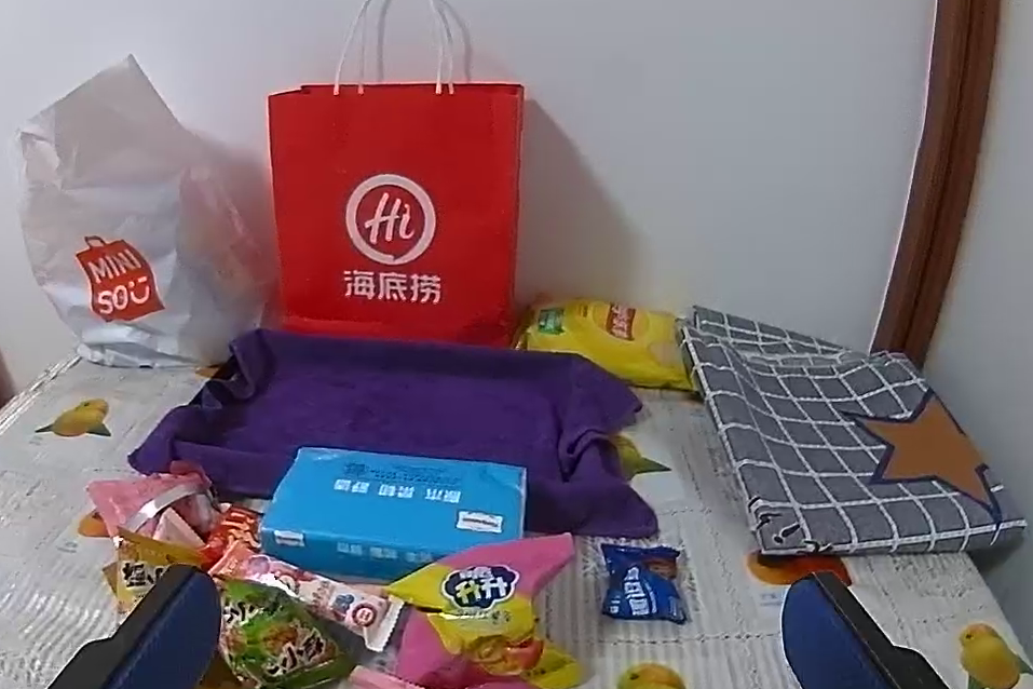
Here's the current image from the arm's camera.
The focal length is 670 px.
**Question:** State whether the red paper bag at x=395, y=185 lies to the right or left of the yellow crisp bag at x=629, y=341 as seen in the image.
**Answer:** left

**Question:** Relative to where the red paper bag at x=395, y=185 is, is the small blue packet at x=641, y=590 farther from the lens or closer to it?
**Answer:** closer

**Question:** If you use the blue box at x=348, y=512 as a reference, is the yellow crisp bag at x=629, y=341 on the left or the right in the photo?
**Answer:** right

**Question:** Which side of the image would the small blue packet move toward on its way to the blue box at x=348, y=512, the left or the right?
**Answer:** left

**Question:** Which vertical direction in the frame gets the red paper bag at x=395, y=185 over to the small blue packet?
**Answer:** down

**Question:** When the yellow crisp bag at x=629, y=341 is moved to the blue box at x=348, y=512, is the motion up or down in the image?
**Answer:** down

